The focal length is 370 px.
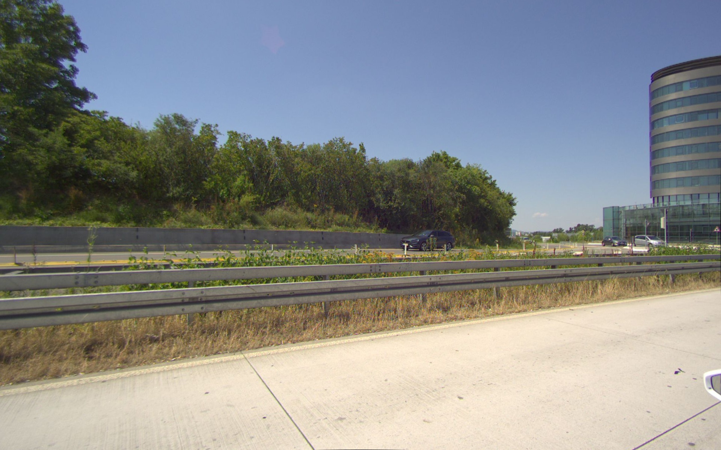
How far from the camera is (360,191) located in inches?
1121

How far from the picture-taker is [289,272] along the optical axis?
18.1 ft

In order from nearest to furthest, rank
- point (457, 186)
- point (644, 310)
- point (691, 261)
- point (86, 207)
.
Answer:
point (644, 310) < point (691, 261) < point (86, 207) < point (457, 186)

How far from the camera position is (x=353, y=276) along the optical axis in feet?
23.0

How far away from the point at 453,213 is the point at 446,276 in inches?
1515

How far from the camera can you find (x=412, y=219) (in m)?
34.0

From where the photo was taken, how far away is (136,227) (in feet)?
57.8

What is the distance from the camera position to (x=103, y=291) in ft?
17.8

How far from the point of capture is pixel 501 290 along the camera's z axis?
26.5 feet

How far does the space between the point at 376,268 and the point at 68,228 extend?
16372 millimetres

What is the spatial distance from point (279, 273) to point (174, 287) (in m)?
1.65

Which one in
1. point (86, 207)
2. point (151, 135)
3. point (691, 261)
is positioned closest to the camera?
point (691, 261)

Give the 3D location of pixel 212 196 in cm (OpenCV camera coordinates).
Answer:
(-895, -177, 2194)

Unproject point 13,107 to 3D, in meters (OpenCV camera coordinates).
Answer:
(-16.77, -5.54, 17.74)

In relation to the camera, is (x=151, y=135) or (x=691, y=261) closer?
(x=691, y=261)

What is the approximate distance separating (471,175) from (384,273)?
112 ft

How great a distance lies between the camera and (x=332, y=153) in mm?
27175

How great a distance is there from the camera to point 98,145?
18674 millimetres

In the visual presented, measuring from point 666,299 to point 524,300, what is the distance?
12.4ft

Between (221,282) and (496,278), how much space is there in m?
5.24

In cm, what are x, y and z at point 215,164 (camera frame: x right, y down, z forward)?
(-921, -382, 2306)

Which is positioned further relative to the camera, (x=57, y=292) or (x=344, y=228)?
(x=344, y=228)

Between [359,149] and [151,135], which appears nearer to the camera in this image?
[151,135]
